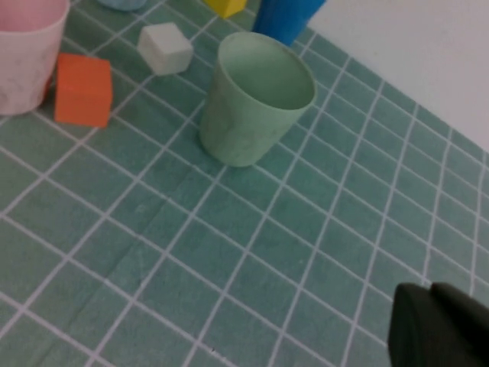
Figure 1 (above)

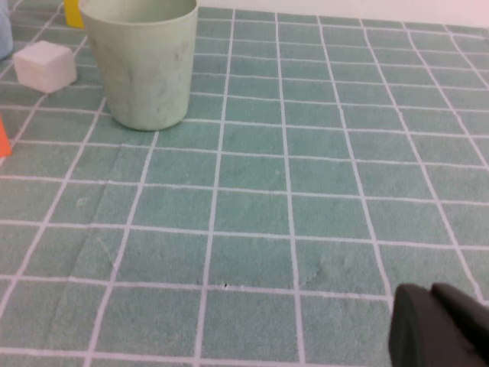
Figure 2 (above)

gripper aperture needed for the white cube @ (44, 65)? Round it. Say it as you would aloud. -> Five centimetres.
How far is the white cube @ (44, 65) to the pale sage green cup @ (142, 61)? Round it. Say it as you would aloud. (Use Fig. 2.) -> Eleven centimetres.
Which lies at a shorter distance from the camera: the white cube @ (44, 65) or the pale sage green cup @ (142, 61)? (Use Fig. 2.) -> The pale sage green cup.
